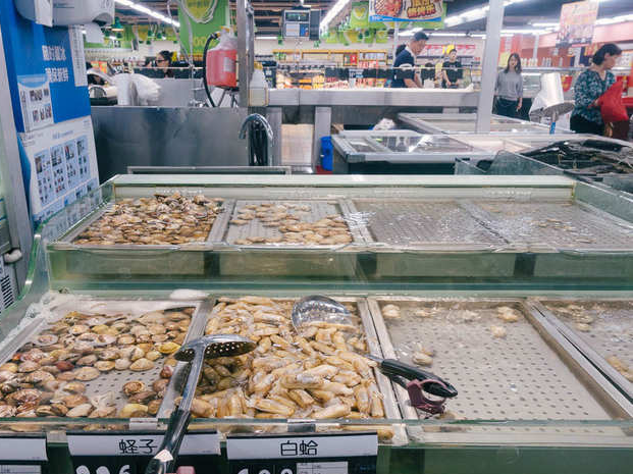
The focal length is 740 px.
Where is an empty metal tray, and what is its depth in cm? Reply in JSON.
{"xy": [499, 373], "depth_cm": 154.8}
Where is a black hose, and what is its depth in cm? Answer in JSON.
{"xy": [205, 66], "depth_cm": 473.9}
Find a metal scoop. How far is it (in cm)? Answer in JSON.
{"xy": [179, 426], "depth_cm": 115.8}
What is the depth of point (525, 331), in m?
1.72
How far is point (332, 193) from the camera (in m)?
2.51
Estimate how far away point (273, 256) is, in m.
1.87
